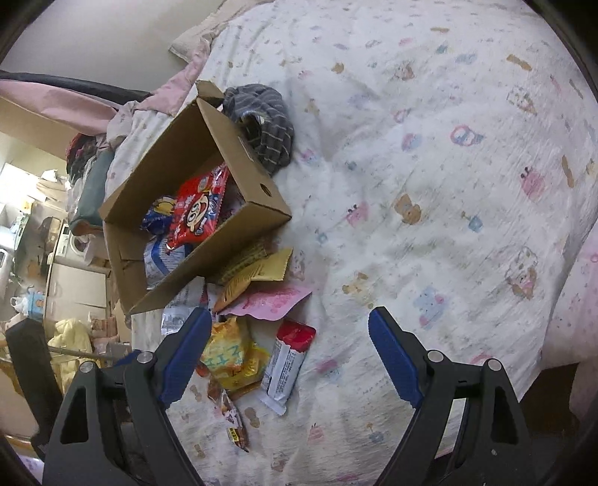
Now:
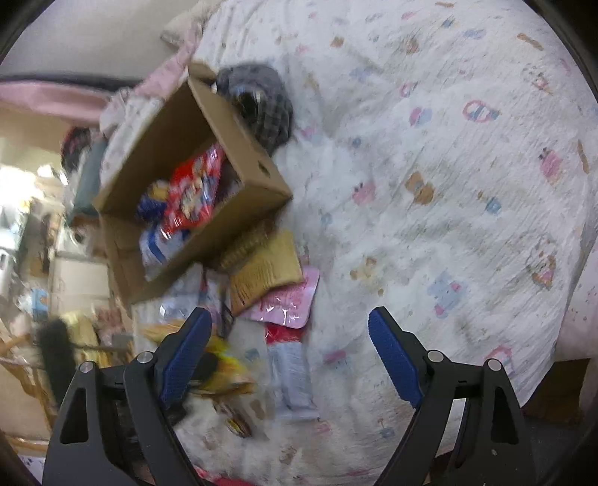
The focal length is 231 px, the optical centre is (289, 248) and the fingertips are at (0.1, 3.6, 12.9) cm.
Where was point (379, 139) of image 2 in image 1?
[373, 163]
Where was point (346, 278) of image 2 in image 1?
[338, 292]
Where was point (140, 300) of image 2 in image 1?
[139, 310]
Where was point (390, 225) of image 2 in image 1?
[380, 244]
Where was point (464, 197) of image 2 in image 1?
[448, 217]
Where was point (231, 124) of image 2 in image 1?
[236, 145]
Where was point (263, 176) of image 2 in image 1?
[265, 195]
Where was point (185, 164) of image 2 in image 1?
[192, 181]
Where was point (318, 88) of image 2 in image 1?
[319, 113]
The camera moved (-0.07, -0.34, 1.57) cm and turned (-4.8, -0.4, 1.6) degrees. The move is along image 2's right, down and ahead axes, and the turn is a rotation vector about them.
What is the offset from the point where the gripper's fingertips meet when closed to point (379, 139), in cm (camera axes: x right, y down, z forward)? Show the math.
Same point in image 1: (373, 163)
Lens distortion: too large to triangulate
Estimated depth: about 18.3 cm
Right of the camera: about 8.3 cm
Down from the camera: about -10.1 cm
Offset = (right, down, depth) - fingertips = (8.3, -10.1, 18.3) - (0.1, 3.6, 12.9) = (8.2, -13.7, 5.4) cm
Would closing now pinch that exact spot? no
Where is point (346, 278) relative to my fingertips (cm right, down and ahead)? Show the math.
Same point in image 1: (338, 292)
Lens distortion: small
Corrected for the turn = (338, 292) rotated by (4.8, 0.4, -1.6) degrees = (340, 271)
Disparity in y = 271 - 278 = -7 px, too small to triangulate
Estimated depth: about 18.4 cm
Right of the camera = (x - centre x) * depth / focal length = (346 - 289) * 18.4 / 231 = 4.5 cm
Down from the camera = (y - centre y) * depth / focal length = (278 - 248) * 18.4 / 231 = 2.4 cm
Offset = (right, down, depth) - fingertips = (4.5, 2.4, 18.4) - (0.1, 3.6, 12.9) = (4.4, -1.2, 5.5) cm
Would closing now pinch that exact spot? no
